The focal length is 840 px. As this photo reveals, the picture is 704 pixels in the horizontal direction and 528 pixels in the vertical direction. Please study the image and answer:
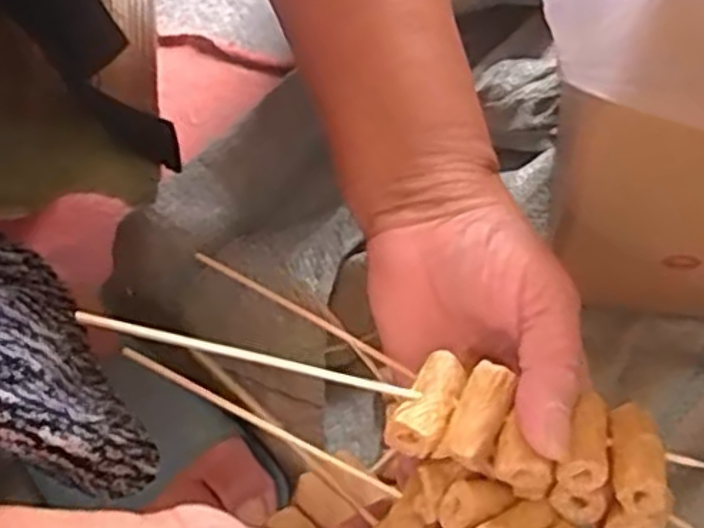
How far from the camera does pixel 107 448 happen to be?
342 mm

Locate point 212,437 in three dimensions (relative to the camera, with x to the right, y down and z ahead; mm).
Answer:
(-70, 90, 453)

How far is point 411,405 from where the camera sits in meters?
0.299

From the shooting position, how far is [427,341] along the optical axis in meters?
0.338

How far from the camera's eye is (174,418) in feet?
1.490

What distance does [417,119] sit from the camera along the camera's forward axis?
32.0cm

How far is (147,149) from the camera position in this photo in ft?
1.492

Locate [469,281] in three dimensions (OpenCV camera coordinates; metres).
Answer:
(0.044, 0.007, 0.308)

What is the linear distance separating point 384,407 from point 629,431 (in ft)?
0.650

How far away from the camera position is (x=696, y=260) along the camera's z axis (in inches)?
15.30

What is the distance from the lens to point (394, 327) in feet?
1.123

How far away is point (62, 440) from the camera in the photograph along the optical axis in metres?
0.310

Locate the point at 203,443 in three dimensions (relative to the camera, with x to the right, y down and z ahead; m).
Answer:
(-0.074, 0.093, 0.452)
